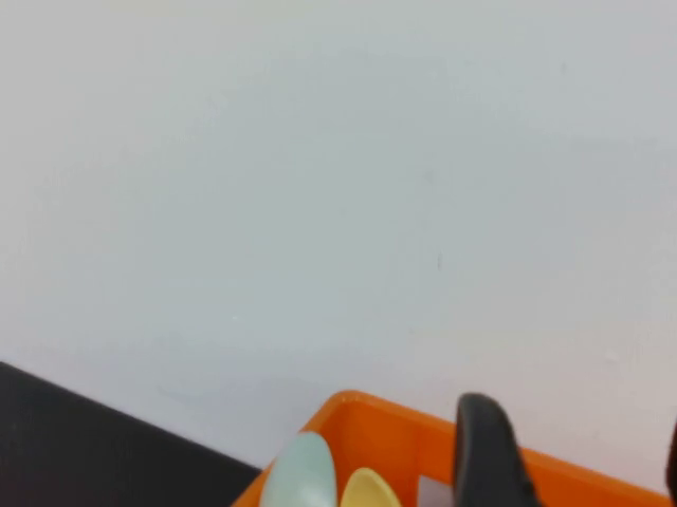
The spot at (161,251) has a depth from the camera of 40 cm.
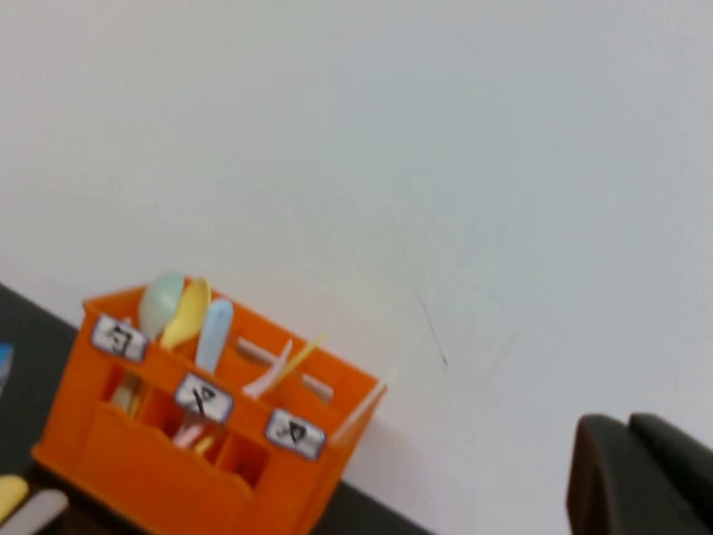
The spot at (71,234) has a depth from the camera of 68 cm.
